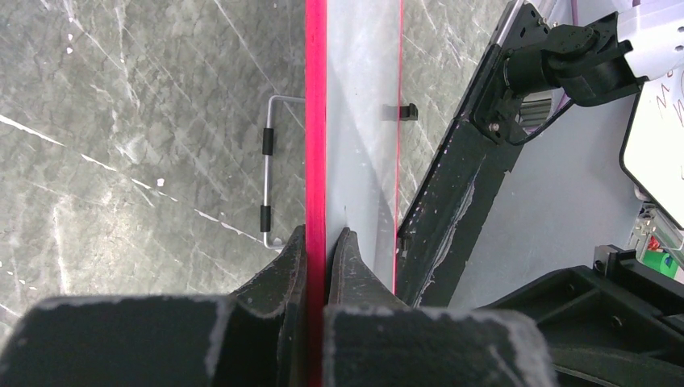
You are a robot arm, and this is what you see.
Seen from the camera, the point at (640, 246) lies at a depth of 0.709 m.
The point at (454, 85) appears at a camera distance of 0.451 m.
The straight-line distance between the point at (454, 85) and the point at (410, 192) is 0.153 m.
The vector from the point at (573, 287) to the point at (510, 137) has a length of 0.345 m.
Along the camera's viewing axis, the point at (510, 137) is 0.494 m out.
